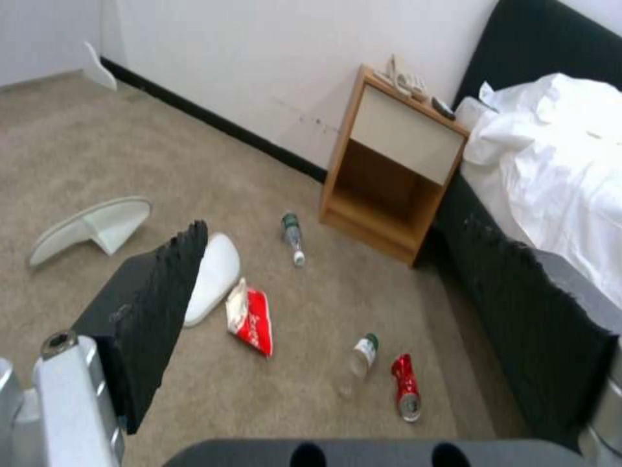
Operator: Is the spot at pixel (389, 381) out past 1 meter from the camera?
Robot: No.
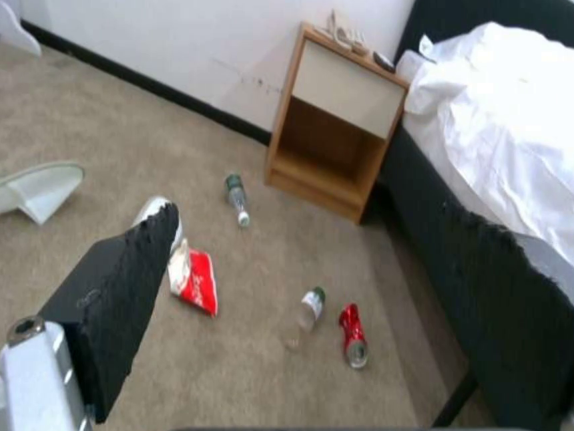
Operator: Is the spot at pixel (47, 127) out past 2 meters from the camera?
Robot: No.
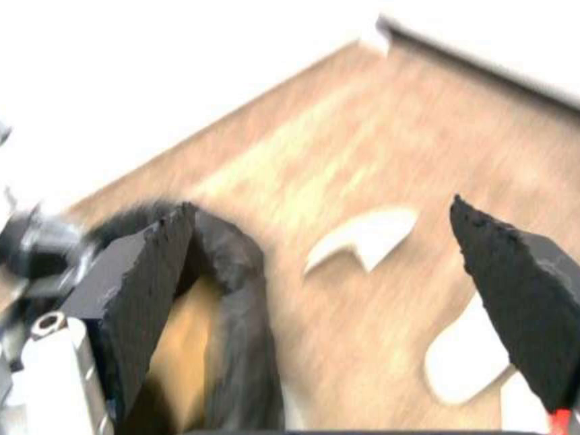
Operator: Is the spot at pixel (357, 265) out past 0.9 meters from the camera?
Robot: No.
